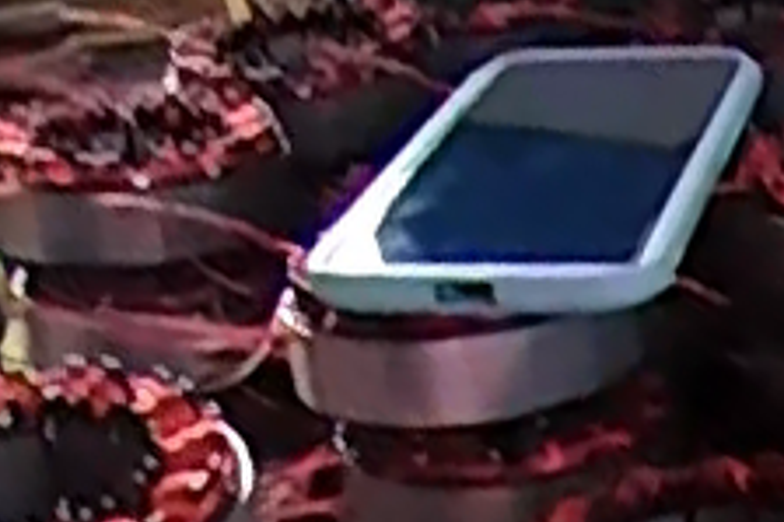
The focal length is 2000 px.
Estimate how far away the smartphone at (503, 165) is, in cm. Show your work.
Edge pixels: (298, 283), (760, 66)
True size across the view ≈ 13.1 cm
Apparent size = √((760 - 298)² + (283 - 66)²) = 510 px
Distance from the camera = focal length × true size / apparent size = 2000 × 13.1 / 510 = 51.4 cm
